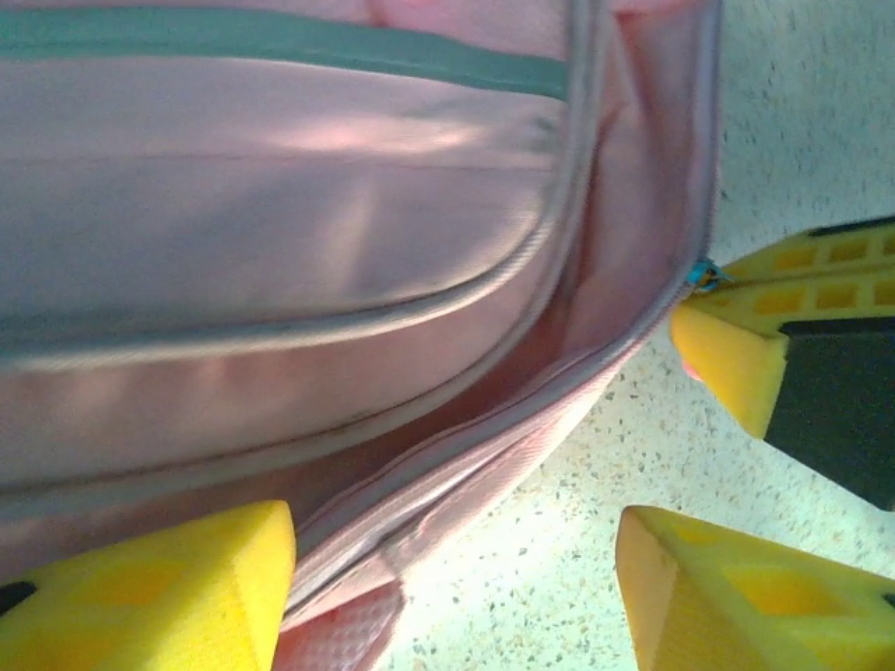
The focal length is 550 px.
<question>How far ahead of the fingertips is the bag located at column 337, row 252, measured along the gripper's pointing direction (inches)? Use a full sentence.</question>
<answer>The bag located at column 337, row 252 lies ahead of the gripper tips, along the gripper axis, by 1.2 inches.</answer>
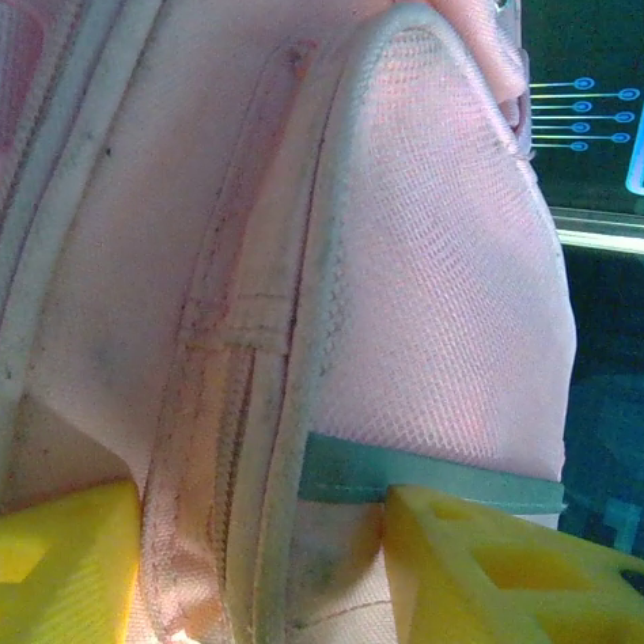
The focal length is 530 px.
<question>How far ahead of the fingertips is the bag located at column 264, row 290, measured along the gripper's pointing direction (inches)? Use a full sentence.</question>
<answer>The bag located at column 264, row 290 lies ahead of the gripper tips, along the gripper axis, by 0.5 inches.</answer>
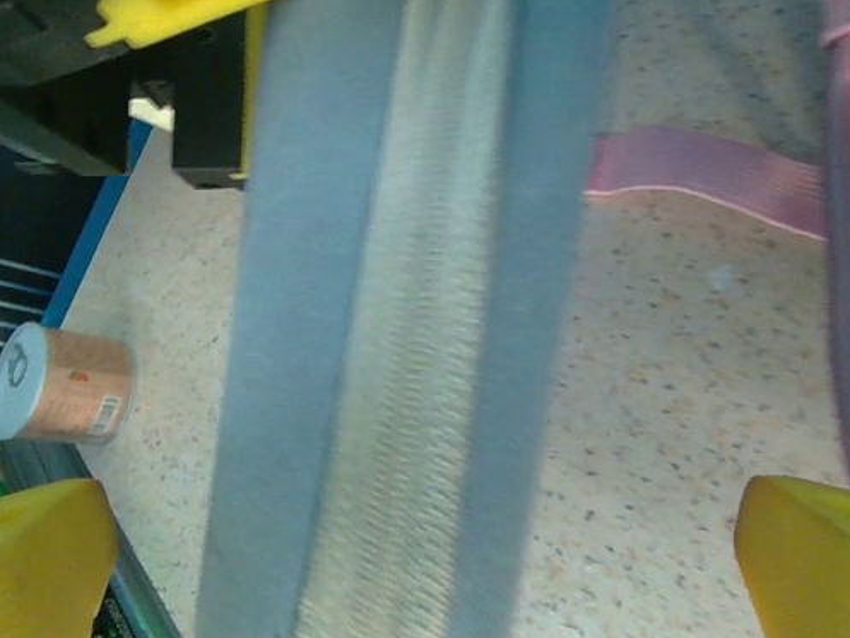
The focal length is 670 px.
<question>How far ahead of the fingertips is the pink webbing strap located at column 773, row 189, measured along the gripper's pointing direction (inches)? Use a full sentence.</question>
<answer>The pink webbing strap located at column 773, row 189 lies ahead of the gripper tips, along the gripper axis, by 5.5 inches.</answer>
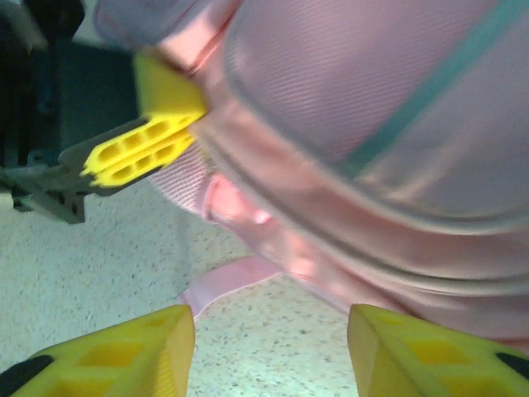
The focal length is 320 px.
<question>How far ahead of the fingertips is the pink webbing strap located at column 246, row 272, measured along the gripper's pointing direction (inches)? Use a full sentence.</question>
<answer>The pink webbing strap located at column 246, row 272 lies ahead of the gripper tips, along the gripper axis, by 5.5 inches.</answer>
